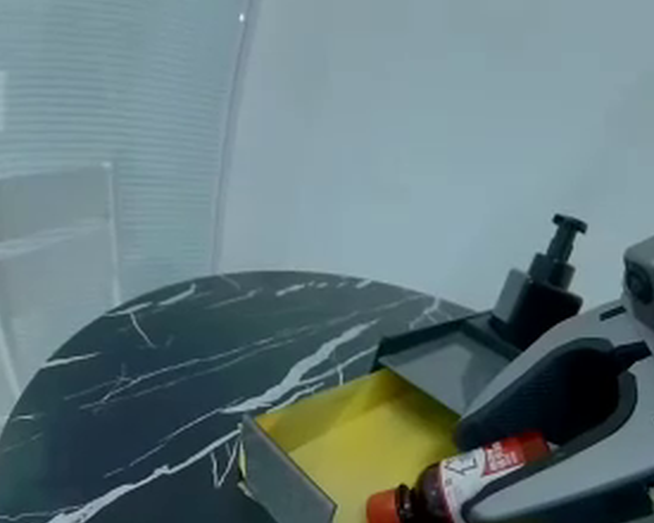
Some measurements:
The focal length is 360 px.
**What distance separates the yellow box at pixel column 360, row 445 from the camera?
A. 243 mm
B. 497 mm**
A

**Kindly provide the distance between the bottle at pixel column 457, row 486 and point column 502, row 452.
A. 29 mm
B. 111 mm
C. 57 mm**
A

**please estimate depth for the bottle at pixel column 457, row 486
A. 82 mm
B. 139 mm
C. 238 mm**
B

